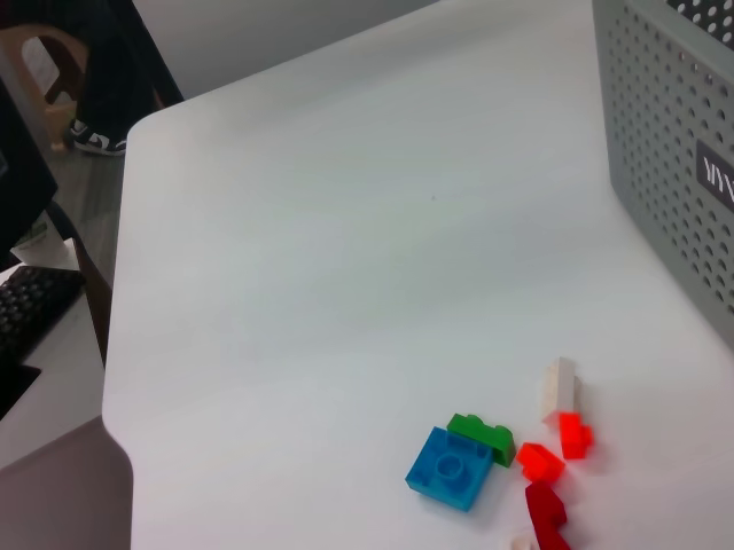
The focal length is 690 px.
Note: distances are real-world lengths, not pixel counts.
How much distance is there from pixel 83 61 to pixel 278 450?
235.0 cm

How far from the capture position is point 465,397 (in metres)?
0.369

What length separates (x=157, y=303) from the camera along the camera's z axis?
19.88 inches

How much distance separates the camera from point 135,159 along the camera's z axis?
66.8 centimetres

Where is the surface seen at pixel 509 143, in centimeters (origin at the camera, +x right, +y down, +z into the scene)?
(10.0, -9.9, 51.2)

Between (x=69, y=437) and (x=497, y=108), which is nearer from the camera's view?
(x=497, y=108)

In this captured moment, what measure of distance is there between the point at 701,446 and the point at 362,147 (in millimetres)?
350

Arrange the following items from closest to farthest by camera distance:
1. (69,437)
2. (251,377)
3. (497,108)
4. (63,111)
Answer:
1. (251,377)
2. (497,108)
3. (69,437)
4. (63,111)

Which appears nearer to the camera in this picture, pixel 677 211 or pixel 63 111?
pixel 677 211

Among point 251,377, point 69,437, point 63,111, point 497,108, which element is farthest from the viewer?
point 63,111

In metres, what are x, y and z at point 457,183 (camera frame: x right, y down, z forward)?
(0.060, -0.068, 0.498)

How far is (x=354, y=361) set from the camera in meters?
0.410

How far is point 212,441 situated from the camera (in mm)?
401

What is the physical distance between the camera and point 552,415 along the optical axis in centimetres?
33.6

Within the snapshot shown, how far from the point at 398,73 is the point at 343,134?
0.091 m

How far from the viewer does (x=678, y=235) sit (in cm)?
34.2

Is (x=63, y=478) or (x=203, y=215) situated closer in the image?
(x=203, y=215)

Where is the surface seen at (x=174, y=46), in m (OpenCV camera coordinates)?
(-0.225, -0.263, 0.793)

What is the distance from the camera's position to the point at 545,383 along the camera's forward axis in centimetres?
35.6

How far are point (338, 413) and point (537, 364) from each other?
112 millimetres

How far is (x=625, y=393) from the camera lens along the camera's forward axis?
34.3 cm

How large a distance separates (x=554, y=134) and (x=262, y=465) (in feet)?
1.009

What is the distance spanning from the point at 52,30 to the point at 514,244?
7.579 ft
